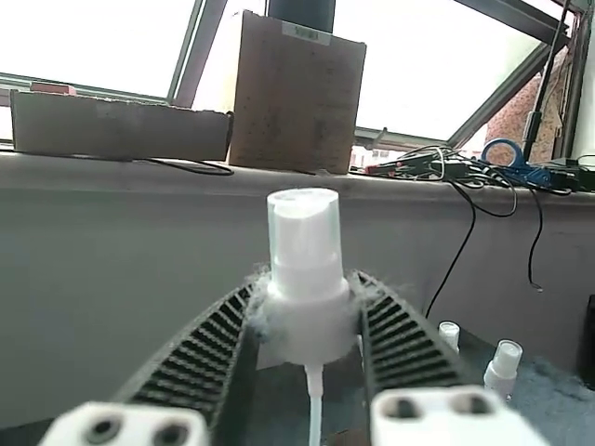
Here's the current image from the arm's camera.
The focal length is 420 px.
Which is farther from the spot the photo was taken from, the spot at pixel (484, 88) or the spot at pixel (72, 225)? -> The spot at pixel (484, 88)
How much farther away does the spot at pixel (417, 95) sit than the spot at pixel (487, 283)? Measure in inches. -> Approximately 12.3 inches
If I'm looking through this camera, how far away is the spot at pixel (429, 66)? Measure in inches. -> Approximately 44.6 inches
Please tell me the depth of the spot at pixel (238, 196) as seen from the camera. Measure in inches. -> Approximately 19.7 inches
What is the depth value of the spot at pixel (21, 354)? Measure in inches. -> Approximately 15.6 inches
